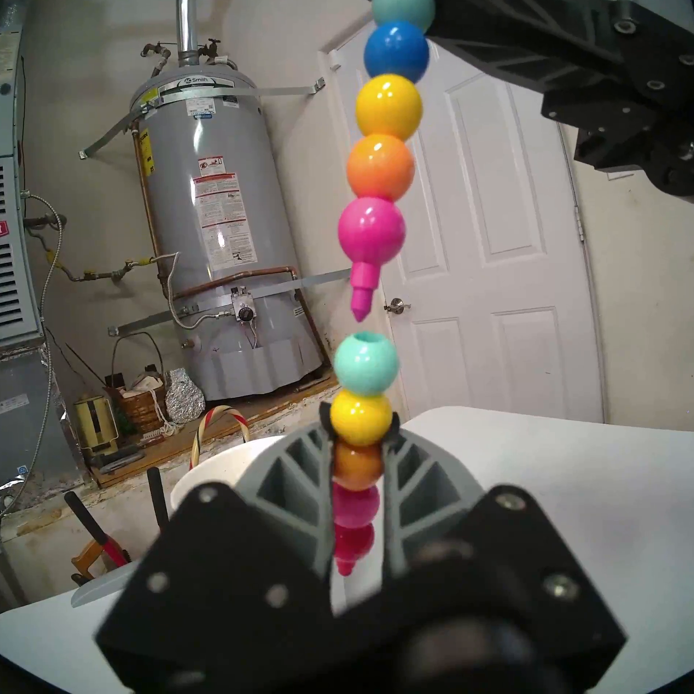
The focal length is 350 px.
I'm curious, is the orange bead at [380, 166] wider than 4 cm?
no
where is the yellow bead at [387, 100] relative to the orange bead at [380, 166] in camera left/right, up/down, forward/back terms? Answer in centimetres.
0.2 cm to the right, 1.8 cm up, 0.0 cm back
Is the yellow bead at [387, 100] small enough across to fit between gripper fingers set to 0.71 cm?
no
